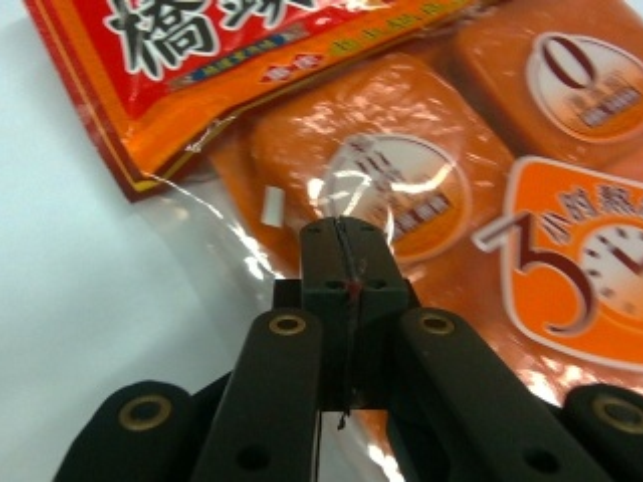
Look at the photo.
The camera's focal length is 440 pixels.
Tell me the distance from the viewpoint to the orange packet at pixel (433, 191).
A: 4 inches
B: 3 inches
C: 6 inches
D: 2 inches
A
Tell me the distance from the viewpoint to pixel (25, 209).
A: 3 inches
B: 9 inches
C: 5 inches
C
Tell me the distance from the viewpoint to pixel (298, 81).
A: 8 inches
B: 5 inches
B
